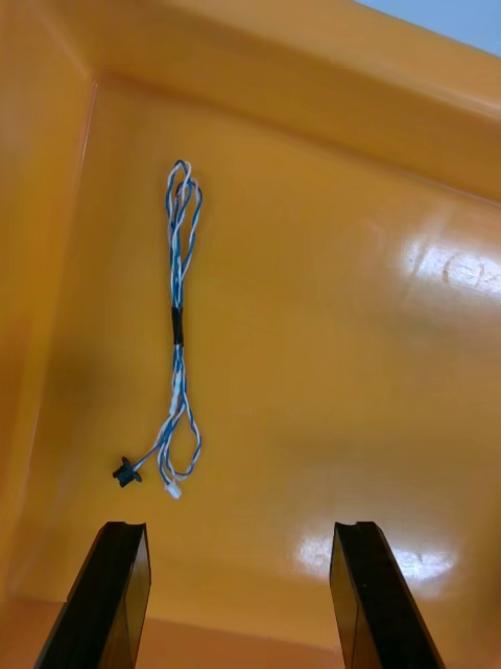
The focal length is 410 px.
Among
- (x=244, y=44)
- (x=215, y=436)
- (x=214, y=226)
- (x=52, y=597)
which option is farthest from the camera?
(x=52, y=597)

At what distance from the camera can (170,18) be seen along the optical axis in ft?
0.37

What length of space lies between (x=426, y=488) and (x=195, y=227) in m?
0.18

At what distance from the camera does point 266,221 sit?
183 millimetres

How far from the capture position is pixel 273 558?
22.7 cm

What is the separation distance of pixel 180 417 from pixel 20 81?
0.15 metres

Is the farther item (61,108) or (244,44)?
(61,108)

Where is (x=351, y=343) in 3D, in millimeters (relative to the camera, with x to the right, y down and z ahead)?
(53, 4, 198)

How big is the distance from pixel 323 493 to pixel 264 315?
0.335ft

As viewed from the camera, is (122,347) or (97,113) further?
(122,347)

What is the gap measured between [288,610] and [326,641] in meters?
0.03

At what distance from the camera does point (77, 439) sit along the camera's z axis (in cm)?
20.4

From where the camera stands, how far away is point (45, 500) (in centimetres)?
21.1

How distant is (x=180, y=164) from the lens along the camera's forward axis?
172mm

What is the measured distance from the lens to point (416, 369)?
0.20m

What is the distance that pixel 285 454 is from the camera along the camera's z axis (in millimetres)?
211

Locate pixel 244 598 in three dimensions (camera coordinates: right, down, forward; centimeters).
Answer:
(0.2, 15.1, 23.4)

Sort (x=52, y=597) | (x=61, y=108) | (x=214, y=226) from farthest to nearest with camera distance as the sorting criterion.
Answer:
1. (x=52, y=597)
2. (x=214, y=226)
3. (x=61, y=108)

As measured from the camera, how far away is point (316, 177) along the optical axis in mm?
180

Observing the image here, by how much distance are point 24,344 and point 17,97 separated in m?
0.09

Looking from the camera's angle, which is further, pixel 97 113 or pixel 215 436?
pixel 215 436

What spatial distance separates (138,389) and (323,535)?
12.9cm

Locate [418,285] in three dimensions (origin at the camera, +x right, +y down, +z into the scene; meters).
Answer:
(0.083, -0.023, 0.193)
